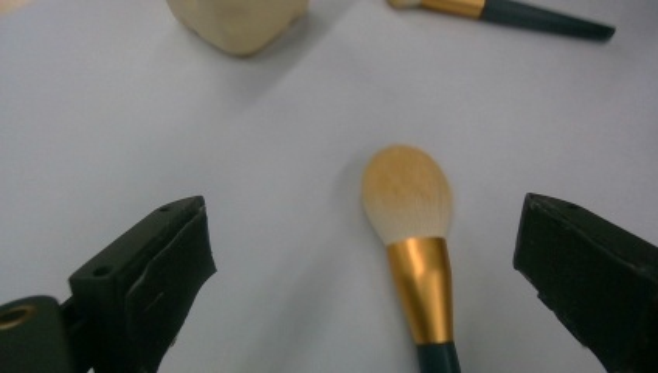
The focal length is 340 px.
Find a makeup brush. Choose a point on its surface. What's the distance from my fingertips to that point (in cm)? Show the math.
Where the fingertips would meet: pixel (358, 209), depth ≈ 11.4 cm
Makeup brush: pixel (405, 188), depth ≈ 15.8 cm
Ahead = object depth - fingertip depth = 15.8 - 11.4 = 4.4 cm
Right of the fingertips ≈ 2.6 cm
Down from the fingertips ≈ -0.7 cm
Distance = sqrt(ahead^2 + right^2 + down^2) = sqrt(4.4^2 + 2.6^2 + (-0.7)^2) = 5.2 cm
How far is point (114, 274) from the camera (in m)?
0.06
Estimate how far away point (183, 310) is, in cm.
7.8
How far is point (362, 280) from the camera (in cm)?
17.1
